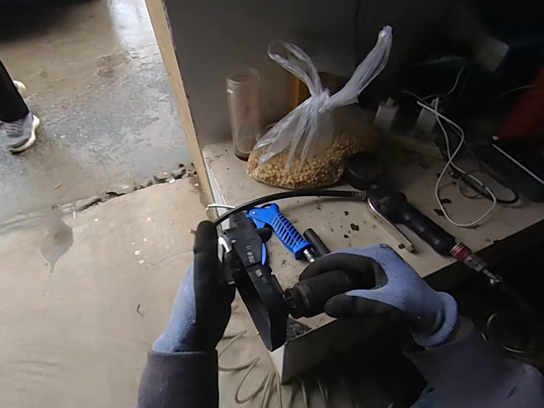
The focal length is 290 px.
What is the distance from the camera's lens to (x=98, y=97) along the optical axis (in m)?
1.620

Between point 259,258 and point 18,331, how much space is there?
969 mm

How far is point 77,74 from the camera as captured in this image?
1.760 m

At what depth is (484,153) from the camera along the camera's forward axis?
0.622 meters

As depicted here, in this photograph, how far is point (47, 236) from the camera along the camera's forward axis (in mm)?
1040

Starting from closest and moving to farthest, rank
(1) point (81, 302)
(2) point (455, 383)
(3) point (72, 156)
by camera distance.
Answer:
(2) point (455, 383)
(1) point (81, 302)
(3) point (72, 156)

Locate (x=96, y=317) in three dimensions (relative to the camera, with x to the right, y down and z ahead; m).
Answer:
(-0.518, 0.336, 0.870)

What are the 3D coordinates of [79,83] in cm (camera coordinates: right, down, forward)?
(-111.5, -69.6, 170.2)

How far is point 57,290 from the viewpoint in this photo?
3.023 feet

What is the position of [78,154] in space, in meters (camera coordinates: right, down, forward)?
(-0.891, -0.227, 1.353)

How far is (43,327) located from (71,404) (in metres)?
0.244

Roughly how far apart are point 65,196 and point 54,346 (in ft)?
2.003

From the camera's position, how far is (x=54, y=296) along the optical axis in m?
0.911

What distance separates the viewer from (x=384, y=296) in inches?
10.64

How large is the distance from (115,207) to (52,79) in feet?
3.841

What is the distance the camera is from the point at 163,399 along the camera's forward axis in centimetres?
25.5

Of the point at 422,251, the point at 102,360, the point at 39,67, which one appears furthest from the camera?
the point at 39,67

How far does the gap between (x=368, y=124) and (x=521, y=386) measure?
0.490 m

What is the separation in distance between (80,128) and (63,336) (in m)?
1.042

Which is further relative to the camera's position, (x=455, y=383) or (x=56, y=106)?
(x=56, y=106)

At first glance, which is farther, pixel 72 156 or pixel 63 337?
pixel 72 156

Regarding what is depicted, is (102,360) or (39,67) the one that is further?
(39,67)

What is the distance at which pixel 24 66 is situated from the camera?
5.780 ft
